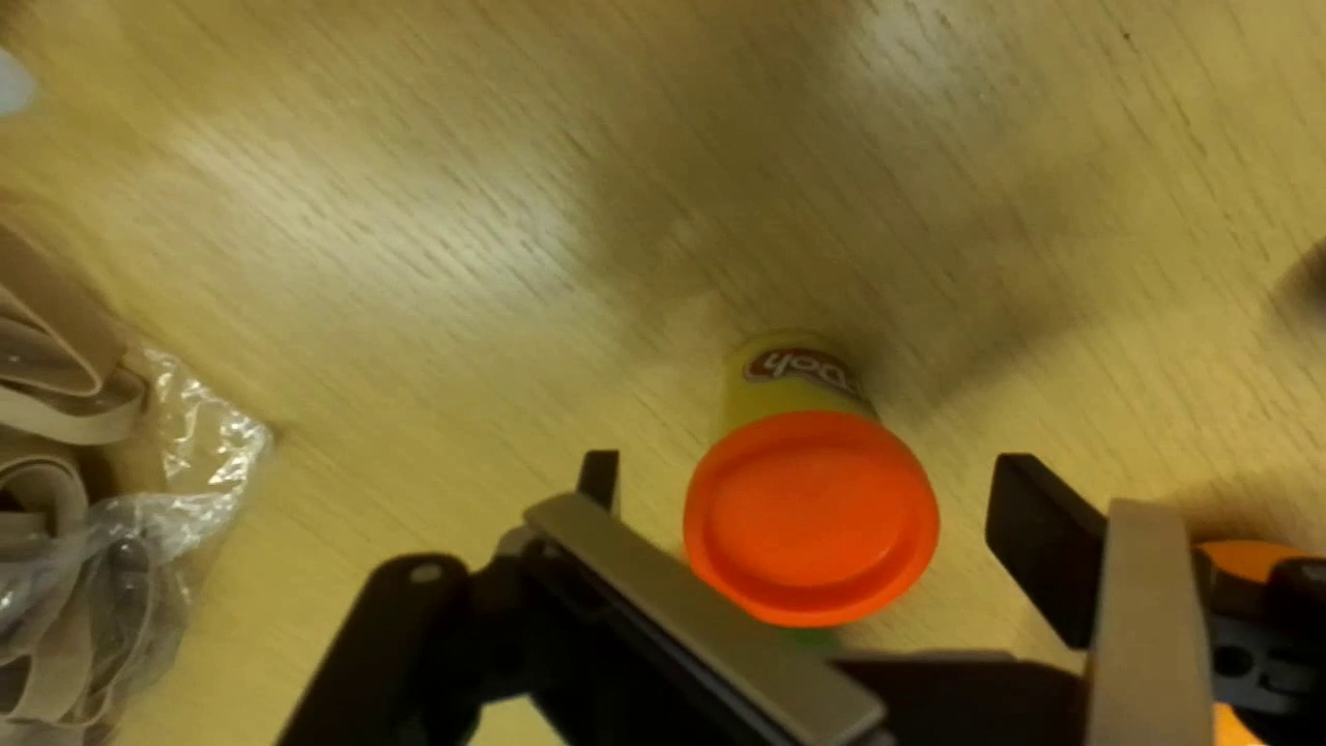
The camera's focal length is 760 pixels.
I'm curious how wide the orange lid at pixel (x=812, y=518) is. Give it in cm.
My estimate is 5.0 centimeters.

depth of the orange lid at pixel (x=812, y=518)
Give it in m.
I'd say 0.153 meters.

